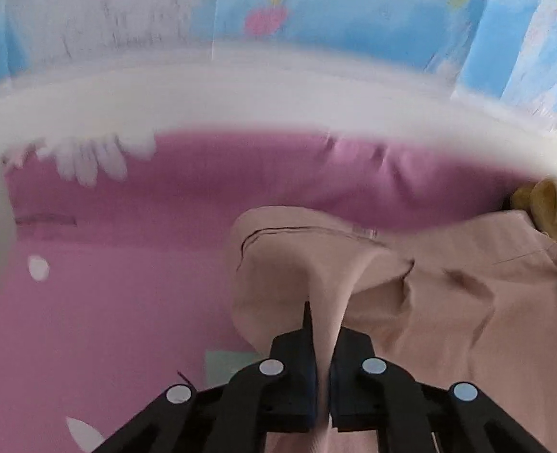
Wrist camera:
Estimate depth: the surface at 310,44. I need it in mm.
219 millimeters.

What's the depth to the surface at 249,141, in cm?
27.6 centimeters.

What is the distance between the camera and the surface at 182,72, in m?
0.232 meters.

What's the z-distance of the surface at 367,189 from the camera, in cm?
30.0 centimeters.

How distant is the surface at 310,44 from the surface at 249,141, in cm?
10.7 centimeters.

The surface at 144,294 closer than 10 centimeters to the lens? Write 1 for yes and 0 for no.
0

